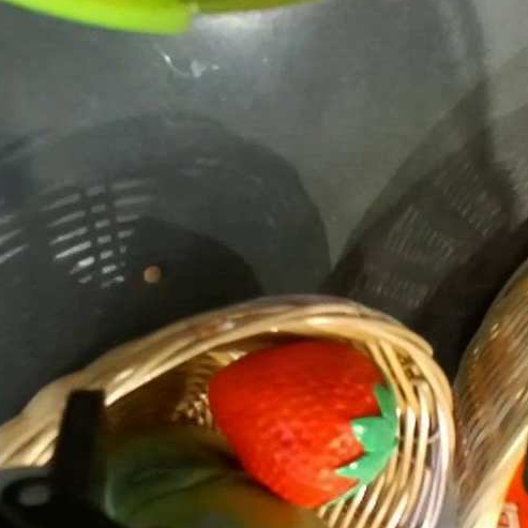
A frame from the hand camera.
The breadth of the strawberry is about 44 millimeters.
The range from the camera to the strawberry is 201 millimeters.
